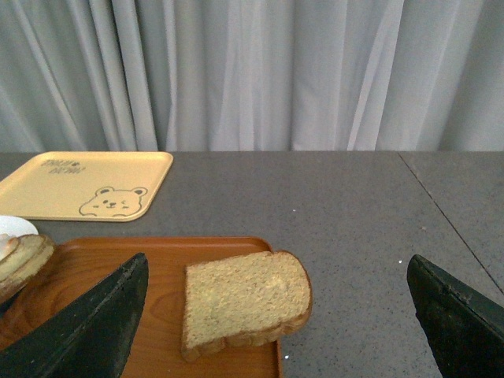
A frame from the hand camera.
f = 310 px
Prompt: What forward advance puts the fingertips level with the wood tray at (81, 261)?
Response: 0.246 meters

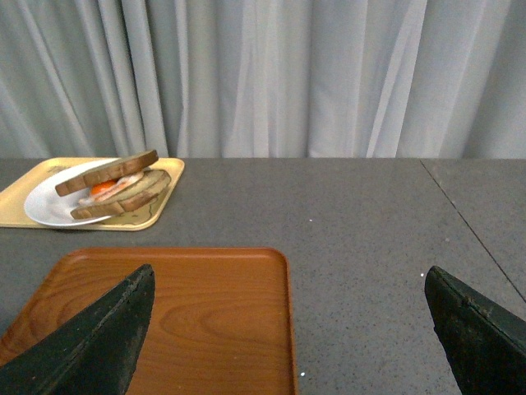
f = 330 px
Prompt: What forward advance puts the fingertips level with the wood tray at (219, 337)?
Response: 0.152 meters

